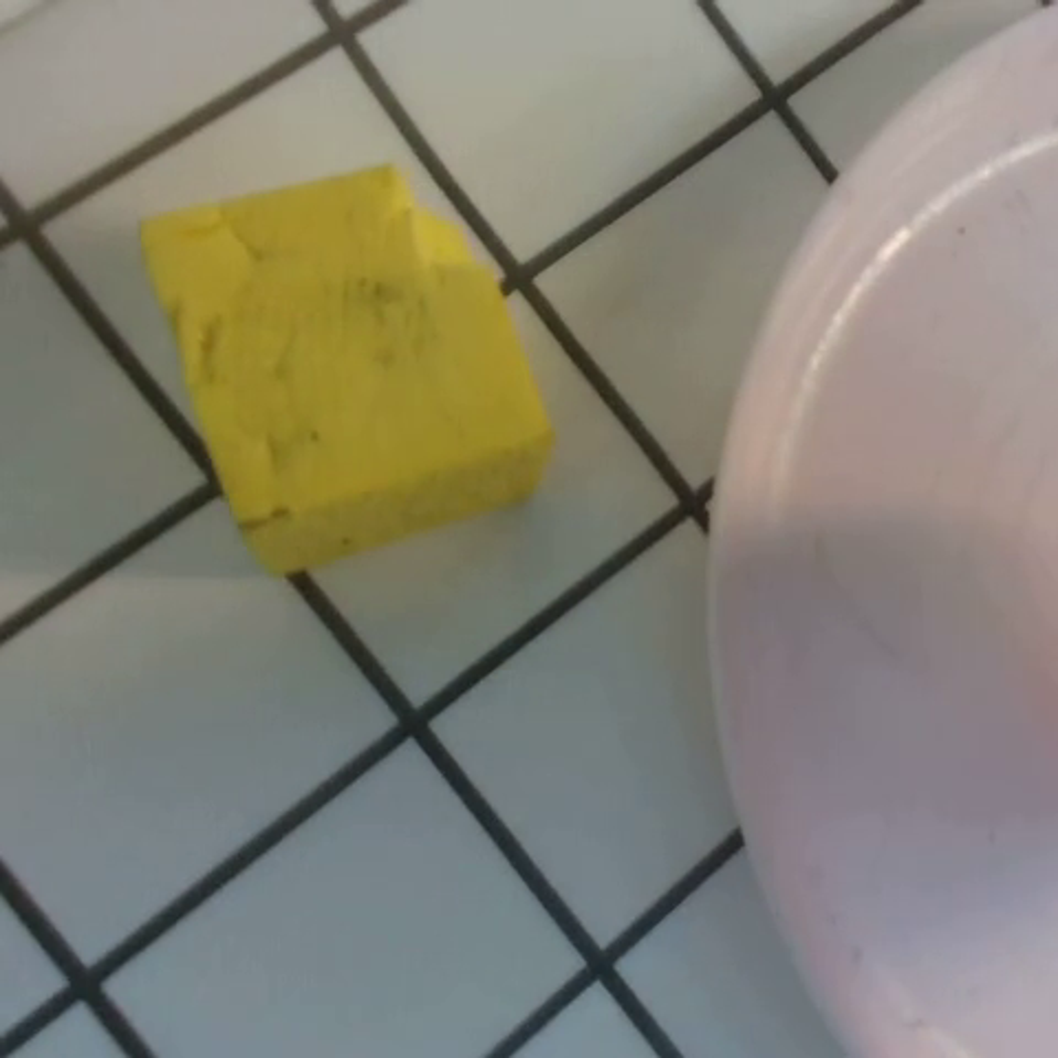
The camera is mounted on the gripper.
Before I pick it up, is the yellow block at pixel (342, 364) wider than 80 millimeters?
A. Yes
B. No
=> B
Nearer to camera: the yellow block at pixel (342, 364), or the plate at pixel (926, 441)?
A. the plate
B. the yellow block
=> B
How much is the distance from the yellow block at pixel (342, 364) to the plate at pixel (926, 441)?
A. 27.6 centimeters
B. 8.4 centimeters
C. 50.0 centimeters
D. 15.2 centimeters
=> B
